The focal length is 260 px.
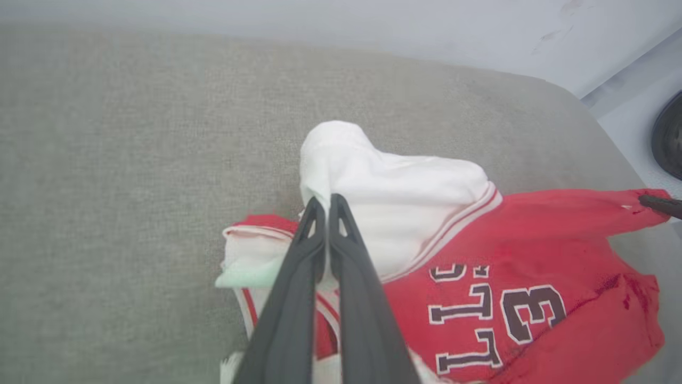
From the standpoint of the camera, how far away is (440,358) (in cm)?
19.2

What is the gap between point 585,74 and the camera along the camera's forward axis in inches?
30.52

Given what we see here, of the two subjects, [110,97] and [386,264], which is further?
[110,97]

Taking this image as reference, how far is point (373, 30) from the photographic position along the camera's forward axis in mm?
512

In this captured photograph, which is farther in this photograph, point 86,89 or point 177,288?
point 86,89

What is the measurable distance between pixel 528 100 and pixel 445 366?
17.87 inches

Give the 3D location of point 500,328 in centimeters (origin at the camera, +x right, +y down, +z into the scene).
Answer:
(13.7, 12.4, 21.6)

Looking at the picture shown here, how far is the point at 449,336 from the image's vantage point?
202 millimetres

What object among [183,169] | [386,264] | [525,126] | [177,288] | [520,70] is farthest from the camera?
[520,70]

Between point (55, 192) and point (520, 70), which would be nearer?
point (55, 192)

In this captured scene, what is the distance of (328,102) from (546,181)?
0.300 m

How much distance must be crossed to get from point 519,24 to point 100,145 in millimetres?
771

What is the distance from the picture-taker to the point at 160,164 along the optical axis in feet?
0.659

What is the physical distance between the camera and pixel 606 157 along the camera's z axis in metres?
0.439

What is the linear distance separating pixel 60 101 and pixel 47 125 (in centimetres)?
2.7

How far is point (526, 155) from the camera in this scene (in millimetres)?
351

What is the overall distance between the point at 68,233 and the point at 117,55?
0.612 ft

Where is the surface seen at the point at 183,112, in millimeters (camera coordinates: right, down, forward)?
(-139, -63, 232)

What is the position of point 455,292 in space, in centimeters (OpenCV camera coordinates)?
(10.0, 9.4, 22.3)

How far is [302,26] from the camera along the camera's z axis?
1.565 feet

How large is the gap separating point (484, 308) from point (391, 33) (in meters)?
0.513

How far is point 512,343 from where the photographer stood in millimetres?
214

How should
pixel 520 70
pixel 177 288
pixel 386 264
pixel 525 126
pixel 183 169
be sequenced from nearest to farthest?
pixel 386 264
pixel 177 288
pixel 183 169
pixel 525 126
pixel 520 70
